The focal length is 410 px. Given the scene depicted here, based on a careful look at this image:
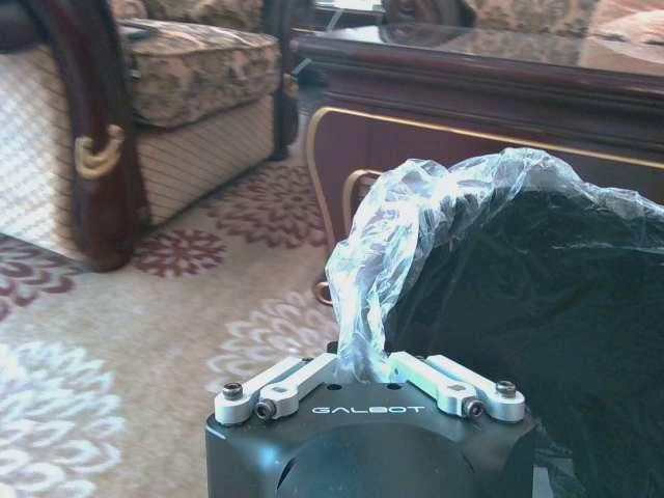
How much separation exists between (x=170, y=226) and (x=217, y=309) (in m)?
0.38

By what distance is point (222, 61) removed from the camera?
3.234ft

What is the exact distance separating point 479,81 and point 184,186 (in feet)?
2.63

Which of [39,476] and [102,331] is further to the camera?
[102,331]

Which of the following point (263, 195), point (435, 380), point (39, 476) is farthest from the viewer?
point (263, 195)

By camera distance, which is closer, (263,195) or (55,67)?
(55,67)

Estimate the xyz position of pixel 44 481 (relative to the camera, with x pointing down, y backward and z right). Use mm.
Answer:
(302, -538, -384)

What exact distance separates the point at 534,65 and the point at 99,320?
33.51 inches

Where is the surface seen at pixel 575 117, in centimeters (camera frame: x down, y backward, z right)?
(-18.2, -54.0, 32.2)

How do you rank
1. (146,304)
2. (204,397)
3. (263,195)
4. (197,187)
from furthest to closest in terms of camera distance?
(263,195) > (197,187) > (146,304) > (204,397)

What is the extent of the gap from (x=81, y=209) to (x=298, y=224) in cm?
54.1

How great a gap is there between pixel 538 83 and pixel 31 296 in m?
0.99

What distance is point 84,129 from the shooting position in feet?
2.48

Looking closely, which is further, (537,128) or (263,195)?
(263,195)

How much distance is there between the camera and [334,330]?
816mm

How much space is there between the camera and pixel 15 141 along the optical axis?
0.77 meters

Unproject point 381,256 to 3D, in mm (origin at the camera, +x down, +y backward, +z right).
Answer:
(1, -204, 24)

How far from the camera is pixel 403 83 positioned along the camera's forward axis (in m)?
0.59

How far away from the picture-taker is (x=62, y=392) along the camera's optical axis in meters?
0.65

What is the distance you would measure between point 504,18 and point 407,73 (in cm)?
180.3

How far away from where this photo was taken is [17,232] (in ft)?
2.78

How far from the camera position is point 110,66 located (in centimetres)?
76.8

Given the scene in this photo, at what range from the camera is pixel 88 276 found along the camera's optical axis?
2.968ft
